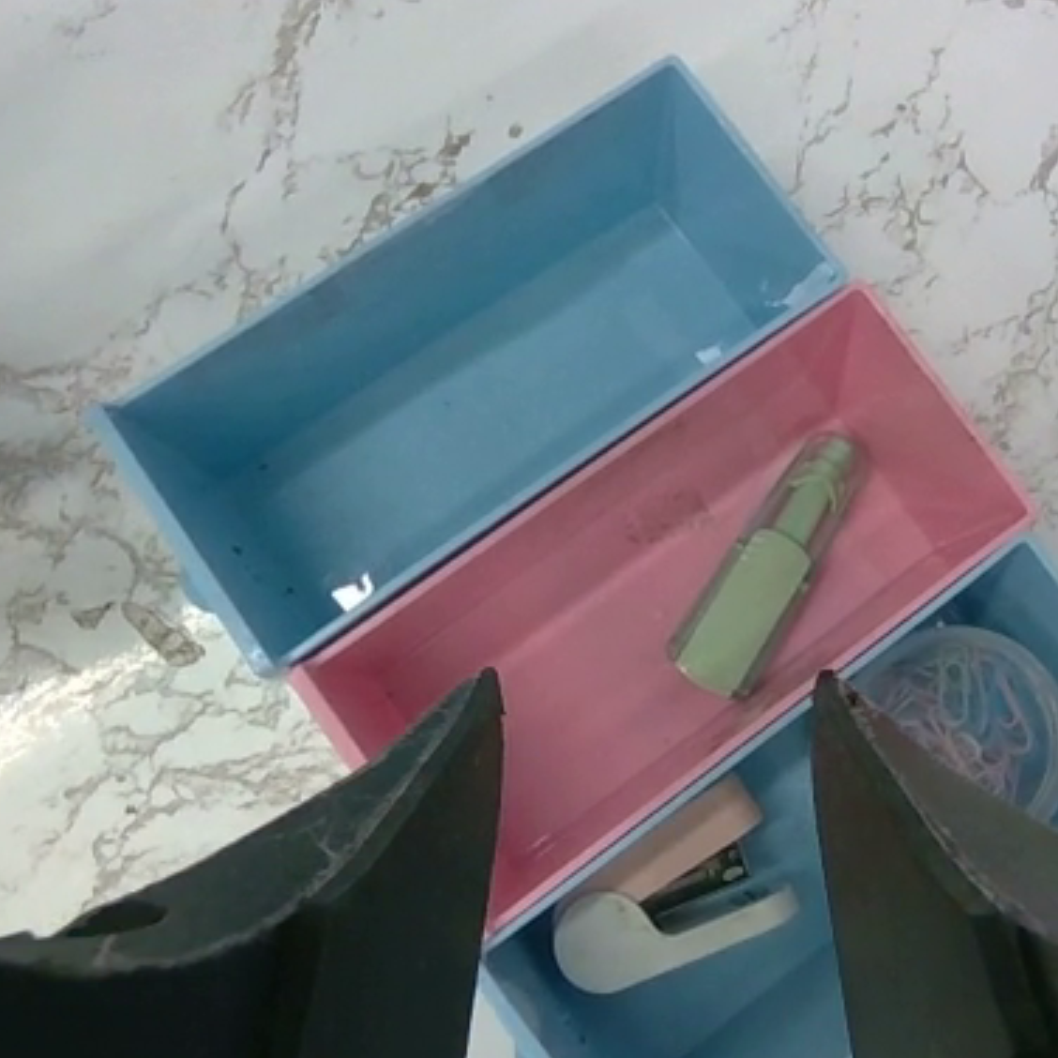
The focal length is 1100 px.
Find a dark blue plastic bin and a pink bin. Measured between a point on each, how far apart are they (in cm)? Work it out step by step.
Dark blue plastic bin: pixel (403, 400), depth ≈ 32.5 cm
Pink bin: pixel (566, 597), depth ≈ 32.3 cm
Offset across the image ≈ 7.6 cm
Depth offset = 32.5 − 32.3 = 0.2 cm
Straight-line distance = √(offset across the image² + depth offset²) = √(7.6² + 0.2²) = 7.6 cm
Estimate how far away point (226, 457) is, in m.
0.305
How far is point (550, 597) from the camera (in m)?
0.323
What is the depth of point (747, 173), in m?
0.277
